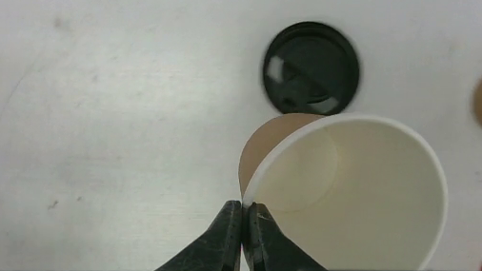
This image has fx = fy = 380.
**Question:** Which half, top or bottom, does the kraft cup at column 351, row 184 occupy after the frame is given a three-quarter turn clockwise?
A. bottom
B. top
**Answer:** B

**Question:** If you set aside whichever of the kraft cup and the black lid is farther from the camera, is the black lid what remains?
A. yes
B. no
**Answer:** B

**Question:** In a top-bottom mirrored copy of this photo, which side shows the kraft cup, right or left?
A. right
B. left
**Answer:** A

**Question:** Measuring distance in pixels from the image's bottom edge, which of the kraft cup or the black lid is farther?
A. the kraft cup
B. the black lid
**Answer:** B

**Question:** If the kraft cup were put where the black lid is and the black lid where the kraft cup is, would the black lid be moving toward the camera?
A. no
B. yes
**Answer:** B

